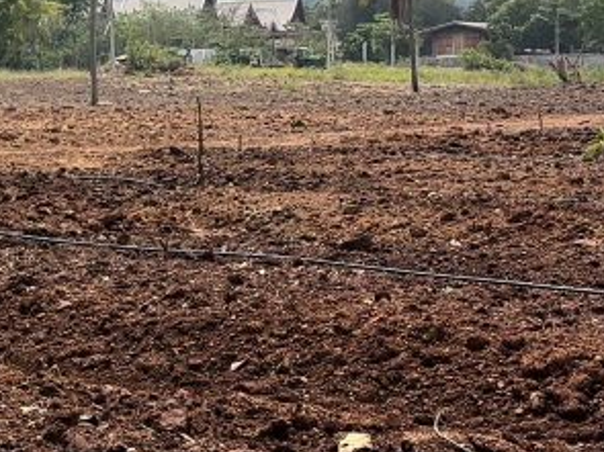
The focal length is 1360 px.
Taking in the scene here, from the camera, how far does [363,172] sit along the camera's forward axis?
527 inches

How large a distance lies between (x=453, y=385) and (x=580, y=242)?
340cm

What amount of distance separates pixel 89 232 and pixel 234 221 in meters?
1.14

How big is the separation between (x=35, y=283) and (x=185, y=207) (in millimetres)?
3212

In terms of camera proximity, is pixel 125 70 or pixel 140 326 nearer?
pixel 140 326

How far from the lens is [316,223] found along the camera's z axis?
390 inches

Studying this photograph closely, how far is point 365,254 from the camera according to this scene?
8.71 meters

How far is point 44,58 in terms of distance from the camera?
209 ft

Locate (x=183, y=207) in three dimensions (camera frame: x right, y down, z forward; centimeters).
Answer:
(-94, -15, 1068)

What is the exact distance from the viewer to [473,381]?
5.94m

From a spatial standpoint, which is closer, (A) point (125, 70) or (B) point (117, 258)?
(B) point (117, 258)

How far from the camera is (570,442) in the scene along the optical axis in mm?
5358

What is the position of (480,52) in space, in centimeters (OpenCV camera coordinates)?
(806, -802, 6321)

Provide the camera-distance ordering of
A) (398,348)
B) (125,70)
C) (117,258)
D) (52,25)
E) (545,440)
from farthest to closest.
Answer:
(52,25) → (125,70) → (117,258) → (398,348) → (545,440)

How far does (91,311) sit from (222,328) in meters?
0.76

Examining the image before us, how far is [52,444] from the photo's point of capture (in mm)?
5011

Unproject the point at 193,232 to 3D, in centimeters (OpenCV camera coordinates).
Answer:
(-77, 4, 958)

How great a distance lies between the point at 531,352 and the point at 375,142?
12266 millimetres

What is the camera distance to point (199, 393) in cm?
589

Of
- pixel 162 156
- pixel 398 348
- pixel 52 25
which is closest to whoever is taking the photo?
pixel 398 348

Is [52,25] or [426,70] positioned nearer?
[426,70]

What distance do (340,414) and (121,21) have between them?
70247 millimetres

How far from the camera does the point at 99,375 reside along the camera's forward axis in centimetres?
618
